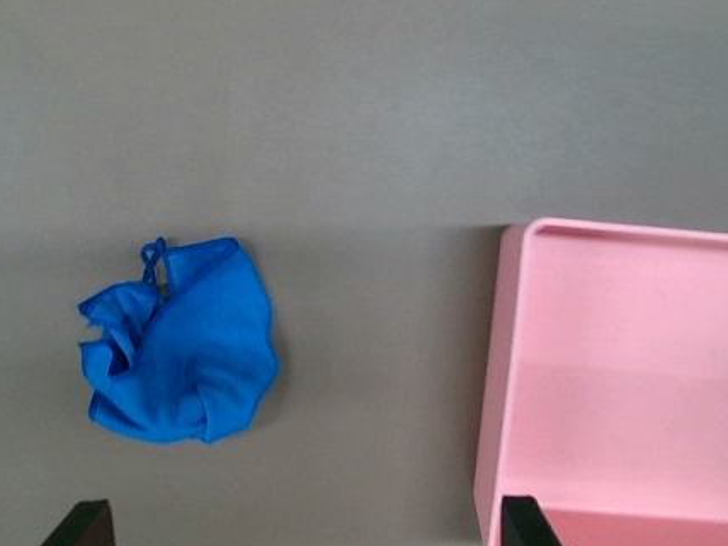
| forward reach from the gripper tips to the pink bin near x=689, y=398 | 33.2cm |
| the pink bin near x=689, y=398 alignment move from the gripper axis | right 27.6cm; down 7.9cm |
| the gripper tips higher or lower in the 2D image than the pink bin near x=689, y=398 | lower |
